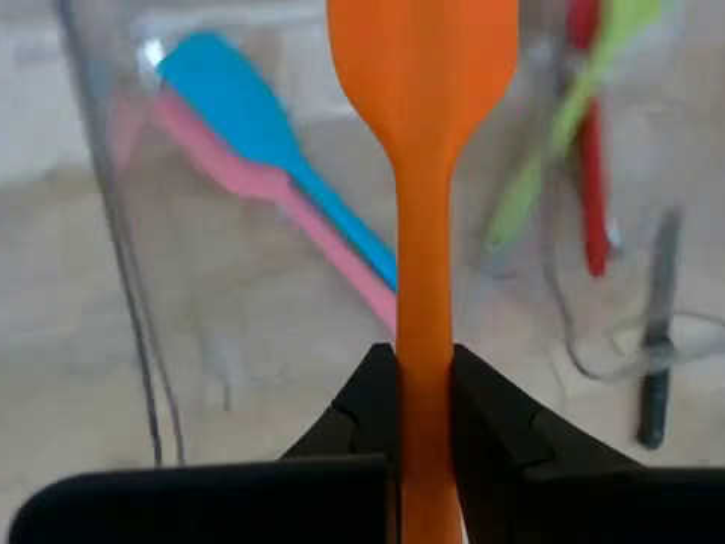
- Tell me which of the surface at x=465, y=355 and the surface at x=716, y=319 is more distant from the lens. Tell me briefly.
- The surface at x=716, y=319, by depth.
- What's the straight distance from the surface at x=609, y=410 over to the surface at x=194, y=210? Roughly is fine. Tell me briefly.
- Somewhere around 0.36 metres.
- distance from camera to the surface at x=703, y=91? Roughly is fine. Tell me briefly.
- About 0.33 metres from the camera.
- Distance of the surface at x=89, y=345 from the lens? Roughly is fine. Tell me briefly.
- Depth: 0.26 metres.
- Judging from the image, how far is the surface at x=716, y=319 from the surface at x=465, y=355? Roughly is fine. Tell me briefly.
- Just about 0.42 metres.
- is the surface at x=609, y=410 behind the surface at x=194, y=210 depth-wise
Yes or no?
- yes
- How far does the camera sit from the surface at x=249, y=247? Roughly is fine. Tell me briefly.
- Roughly 0.27 metres from the viewpoint.
